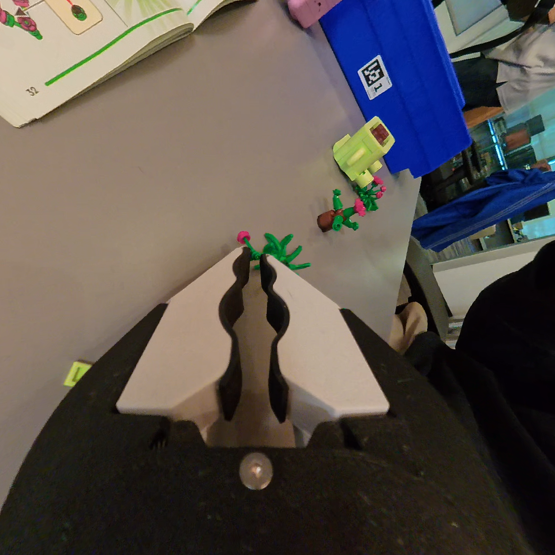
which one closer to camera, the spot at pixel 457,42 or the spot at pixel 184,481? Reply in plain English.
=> The spot at pixel 184,481, it seems.
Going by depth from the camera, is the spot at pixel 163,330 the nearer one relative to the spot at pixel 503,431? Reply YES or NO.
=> YES.
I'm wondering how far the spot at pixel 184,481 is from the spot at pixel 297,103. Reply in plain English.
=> Straight line: 0.302 m.
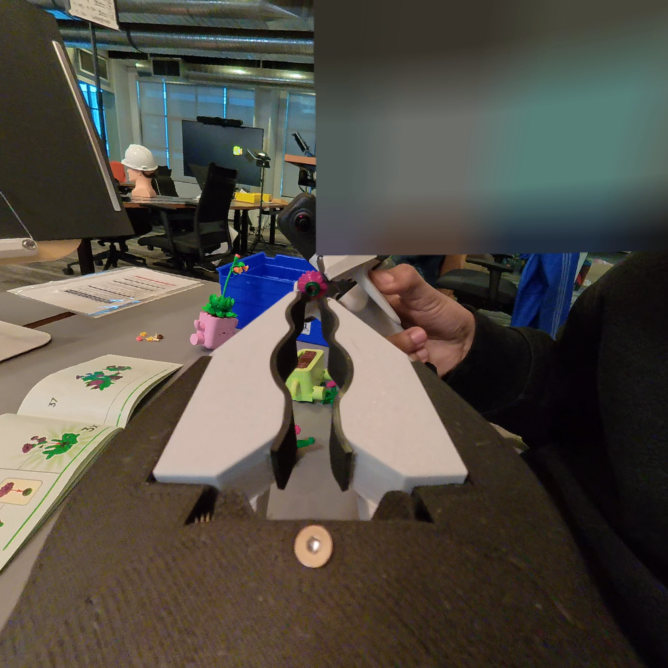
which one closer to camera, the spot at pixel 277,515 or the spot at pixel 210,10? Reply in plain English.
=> The spot at pixel 277,515, it seems.
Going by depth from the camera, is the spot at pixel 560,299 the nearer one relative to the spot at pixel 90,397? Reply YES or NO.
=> NO.
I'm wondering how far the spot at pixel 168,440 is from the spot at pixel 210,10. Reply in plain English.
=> Straight line: 5.842 m.
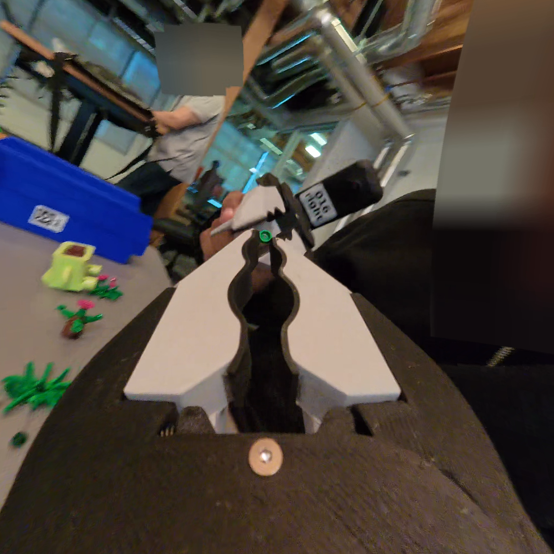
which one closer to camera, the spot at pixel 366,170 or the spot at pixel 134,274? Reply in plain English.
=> The spot at pixel 366,170, it seems.
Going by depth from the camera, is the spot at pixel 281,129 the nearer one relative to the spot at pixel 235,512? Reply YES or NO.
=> NO.
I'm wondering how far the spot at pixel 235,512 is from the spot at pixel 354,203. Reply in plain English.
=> Straight line: 0.275 m.
